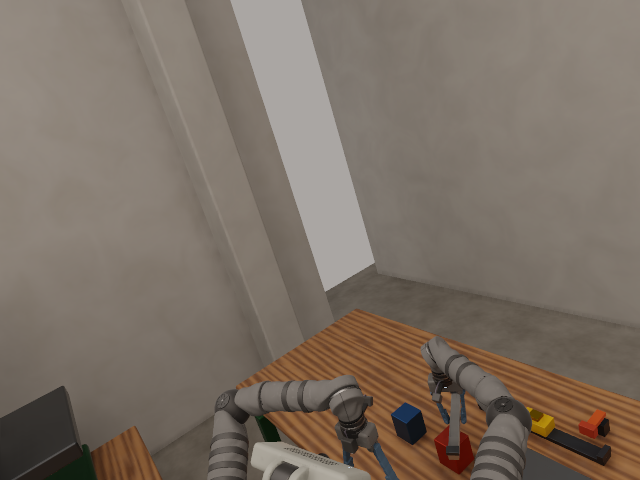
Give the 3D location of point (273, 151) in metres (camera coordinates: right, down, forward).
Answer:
(-0.388, -0.738, 3.665)

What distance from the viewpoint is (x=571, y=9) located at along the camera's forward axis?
2.577m

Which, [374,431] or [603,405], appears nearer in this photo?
[374,431]

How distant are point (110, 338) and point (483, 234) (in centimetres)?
303.0

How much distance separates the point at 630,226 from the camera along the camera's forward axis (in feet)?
9.194

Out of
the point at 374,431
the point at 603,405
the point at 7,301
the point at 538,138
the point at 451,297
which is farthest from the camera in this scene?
the point at 451,297

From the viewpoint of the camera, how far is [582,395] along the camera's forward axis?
1.535 meters

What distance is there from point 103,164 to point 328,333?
6.198 feet

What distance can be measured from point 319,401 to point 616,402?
1088 mm

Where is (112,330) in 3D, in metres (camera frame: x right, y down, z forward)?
(-1.449, 0.632, 3.071)

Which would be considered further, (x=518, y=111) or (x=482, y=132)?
(x=482, y=132)

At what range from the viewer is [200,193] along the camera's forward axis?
3.090m

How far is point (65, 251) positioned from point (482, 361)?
2.597 metres

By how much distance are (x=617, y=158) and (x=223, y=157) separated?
2.492 meters

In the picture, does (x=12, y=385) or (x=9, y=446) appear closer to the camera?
(x=9, y=446)

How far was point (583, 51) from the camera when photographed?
2615 mm

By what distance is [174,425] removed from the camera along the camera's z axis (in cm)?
337.3

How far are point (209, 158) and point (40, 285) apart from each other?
134.6cm

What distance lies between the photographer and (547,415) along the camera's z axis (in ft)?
4.696

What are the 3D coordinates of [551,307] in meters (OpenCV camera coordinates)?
(1.850, 0.539, 3.513)

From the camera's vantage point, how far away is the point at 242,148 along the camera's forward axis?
3.509 meters

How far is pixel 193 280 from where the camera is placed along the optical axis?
3368 mm

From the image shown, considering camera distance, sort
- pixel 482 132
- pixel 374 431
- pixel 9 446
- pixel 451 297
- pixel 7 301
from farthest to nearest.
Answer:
pixel 451 297 → pixel 482 132 → pixel 7 301 → pixel 9 446 → pixel 374 431
